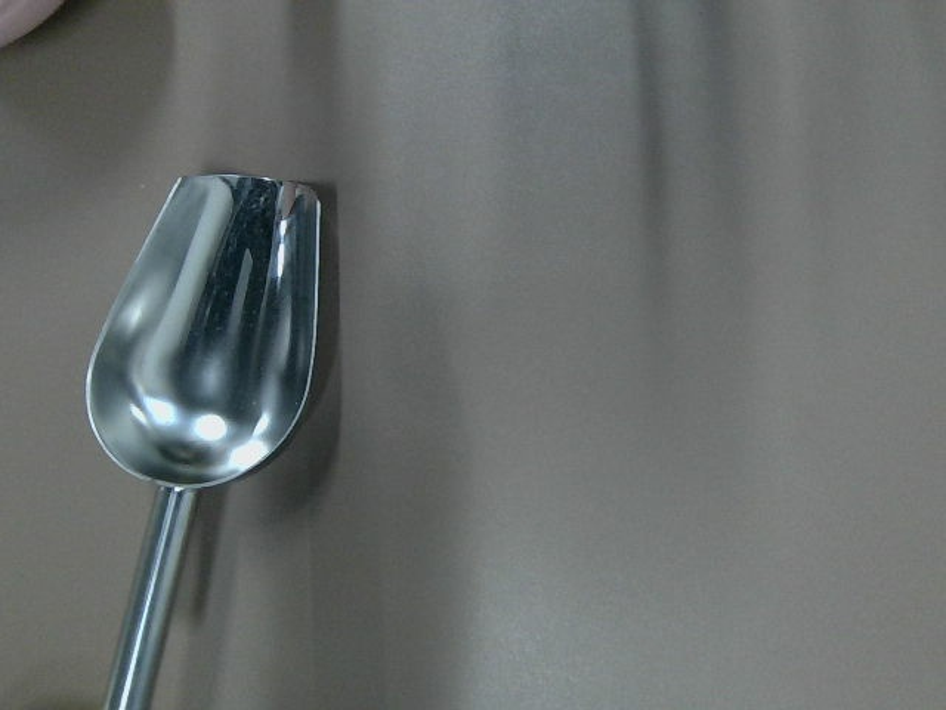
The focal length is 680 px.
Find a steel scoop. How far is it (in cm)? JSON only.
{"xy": [207, 355], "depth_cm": 28.6}
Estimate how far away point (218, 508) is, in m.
0.325
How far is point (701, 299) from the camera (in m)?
0.306
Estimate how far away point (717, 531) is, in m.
0.303
